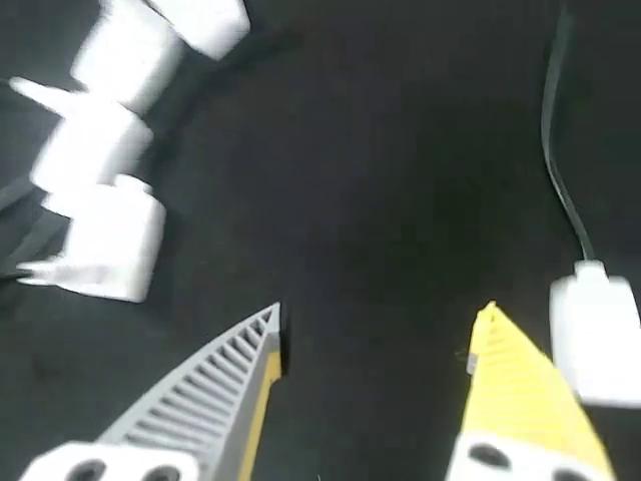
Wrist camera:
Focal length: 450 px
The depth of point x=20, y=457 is 8 inches.
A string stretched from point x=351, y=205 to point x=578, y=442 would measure 6 inches.
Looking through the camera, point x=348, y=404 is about 8 inches away.
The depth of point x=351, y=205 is 9 inches.
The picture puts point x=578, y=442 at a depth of 3 inches.
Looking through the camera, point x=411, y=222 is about 9 inches away.
